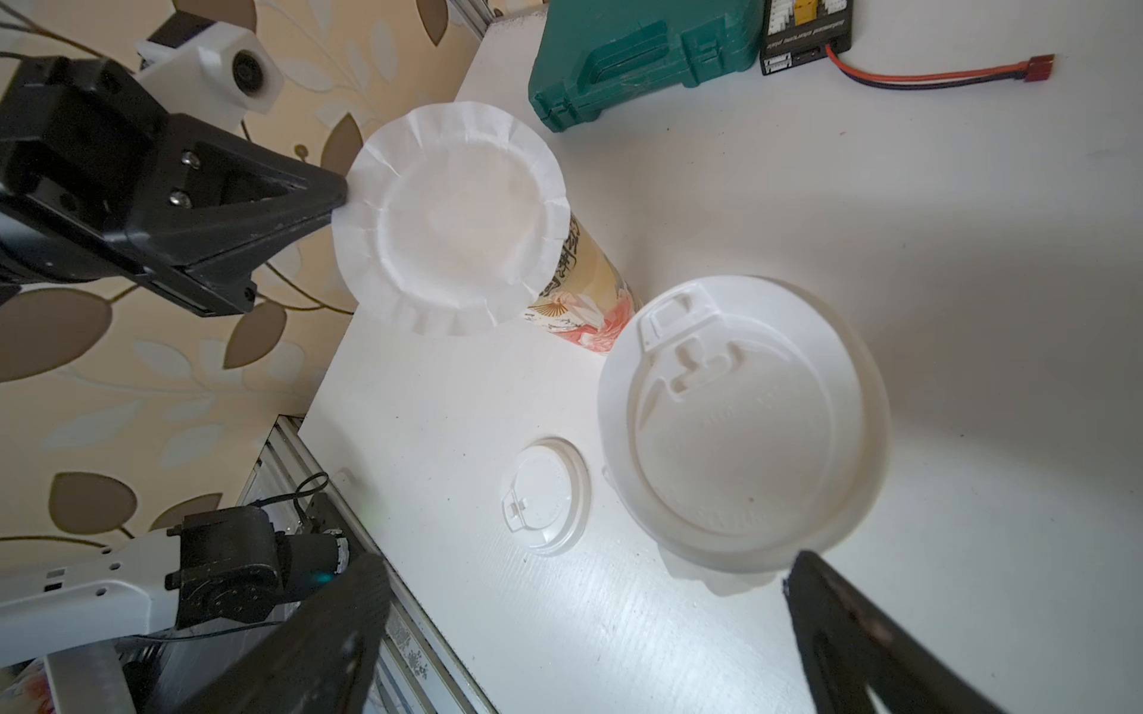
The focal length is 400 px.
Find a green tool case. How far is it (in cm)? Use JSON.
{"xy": [617, 48], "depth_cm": 41.3}
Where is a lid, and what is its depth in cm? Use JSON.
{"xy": [744, 405], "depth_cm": 12.2}
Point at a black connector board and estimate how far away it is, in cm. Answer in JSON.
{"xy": [807, 25], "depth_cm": 33.3}
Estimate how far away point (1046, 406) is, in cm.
21.1
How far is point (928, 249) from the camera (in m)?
0.258
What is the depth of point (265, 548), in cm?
39.0
